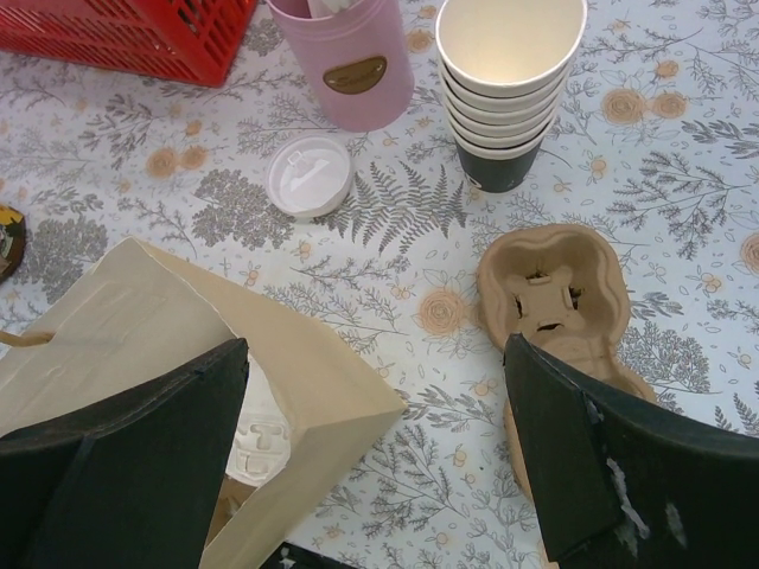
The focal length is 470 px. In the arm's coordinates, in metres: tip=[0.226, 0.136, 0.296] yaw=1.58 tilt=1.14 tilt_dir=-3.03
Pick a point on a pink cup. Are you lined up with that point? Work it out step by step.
Pink cup: at (351, 53)
Where the gripper would land, going straight down: (444, 389)
Error right in the picture ~ -0.061 m
Error up in the picture ~ 0.269 m
Picture right, in the arm's axes = (cos(yaw), sin(yaw)) = (cos(1.58), sin(1.58)) = (-0.009, 1.000)
Picture up, in the arm's axes = (-sin(yaw), cos(yaw)) = (-1.000, -0.009)
Move = error right * picture right + error up * picture up = -0.061 * (-0.009, 1.000) + 0.269 * (-1.000, -0.009) = (-0.268, -0.063) m
Target = tip + move = (0.226, 0.136) + (-0.268, -0.063) = (-0.042, 0.073) m
Distance to move = sqrt((-0.268)**2 + (-0.063)**2) = 0.275 m
Lined up (within 0.02 m)? 0.275 >= 0.02, so no
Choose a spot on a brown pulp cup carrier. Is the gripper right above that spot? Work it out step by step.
Brown pulp cup carrier: at (552, 287)
Where the gripper would land, going straight down: (444, 389)
Error right in the picture ~ 0.095 m
Error up in the picture ~ 0.083 m
Picture right, in the arm's axes = (cos(yaw), sin(yaw)) = (cos(1.58), sin(1.58)) = (-0.009, 1.000)
Picture up, in the arm's axes = (-sin(yaw), cos(yaw)) = (-1.000, -0.009)
Move = error right * picture right + error up * picture up = 0.095 * (-0.009, 1.000) + 0.083 * (-1.000, -0.009) = (-0.084, 0.094) m
Target = tip + move = (0.226, 0.136) + (-0.084, 0.094) = (0.142, 0.230) m
Distance to move = sqrt((-0.084)**2 + 0.094**2) = 0.126 m
Lined up (within 0.02 m)? 0.126 >= 0.02, so no
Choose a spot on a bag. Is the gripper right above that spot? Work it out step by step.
Bag: at (146, 311)
Where the gripper would land, going straight down: (444, 389)
Error right in the picture ~ -0.104 m
Error up in the picture ~ 0.021 m
Picture right, in the arm's axes = (cos(yaw), sin(yaw)) = (cos(1.58), sin(1.58)) = (-0.009, 1.000)
Picture up, in the arm's axes = (-sin(yaw), cos(yaw)) = (-1.000, -0.009)
Move = error right * picture right + error up * picture up = -0.104 * (-0.009, 1.000) + 0.021 * (-1.000, -0.009) = (-0.020, -0.104) m
Target = tip + move = (0.226, 0.136) + (-0.020, -0.104) = (0.206, 0.032) m
Distance to move = sqrt((-0.020)**2 + (-0.104)**2) = 0.106 m
Lined up (within 0.02 m)? 0.106 >= 0.02, so no
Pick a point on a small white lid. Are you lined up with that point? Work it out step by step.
Small white lid: at (310, 177)
Where the gripper would land, going straight down: (444, 389)
Error right in the picture ~ -0.130 m
Error up in the picture ~ 0.213 m
Picture right, in the arm's axes = (cos(yaw), sin(yaw)) = (cos(1.58), sin(1.58)) = (-0.009, 1.000)
Picture up, in the arm's axes = (-sin(yaw), cos(yaw)) = (-1.000, -0.009)
Move = error right * picture right + error up * picture up = -0.130 * (-0.009, 1.000) + 0.213 * (-1.000, -0.009) = (-0.212, -0.132) m
Target = tip + move = (0.226, 0.136) + (-0.212, -0.132) = (0.014, 0.004) m
Distance to move = sqrt((-0.212)**2 + (-0.132)**2) = 0.250 m
Lined up (within 0.02 m)? 0.250 >= 0.02, so no
